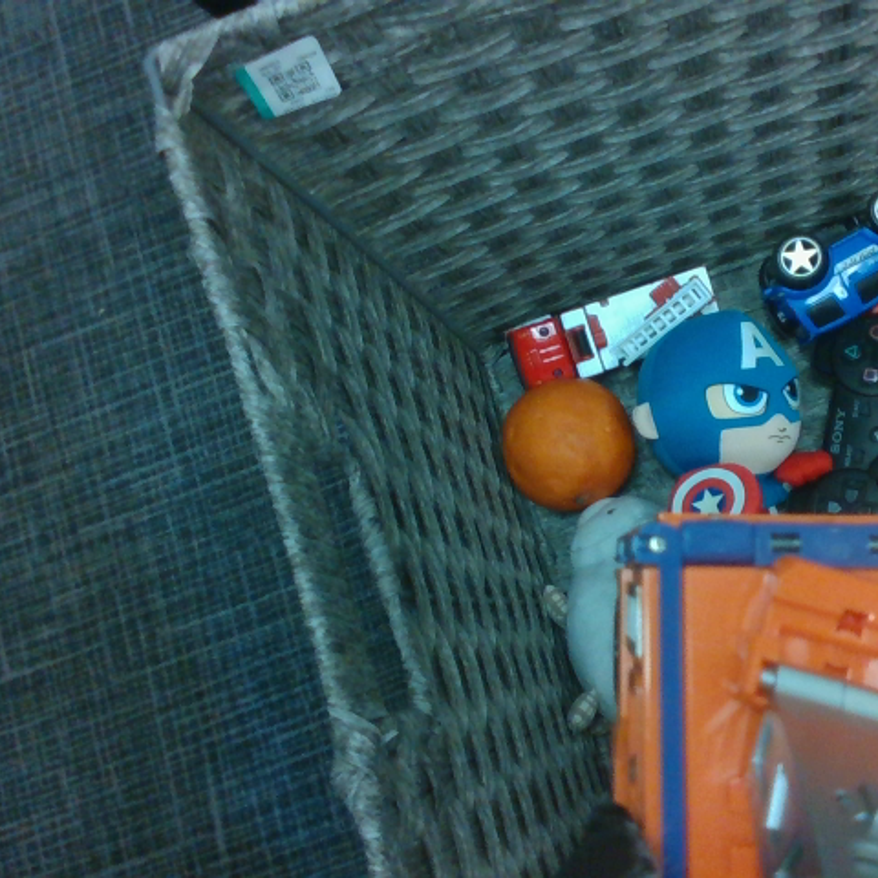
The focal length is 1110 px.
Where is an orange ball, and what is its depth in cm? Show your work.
Position in the image: (566, 430)
Edges: (509, 470), (628, 417)
Span in pixels = sqrt((628 - 509)^2 + (470 - 417)^2) = 130 px
Real span ≈ 4.4 cm
Distance = focal length * real span / span in pixels = 1110 * 4.4 / 130 = 37.6 cm
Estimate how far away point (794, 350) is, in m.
0.385
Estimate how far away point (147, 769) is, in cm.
41.1
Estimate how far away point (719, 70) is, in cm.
27.3
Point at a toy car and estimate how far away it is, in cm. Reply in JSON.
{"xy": [822, 278], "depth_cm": 35.2}
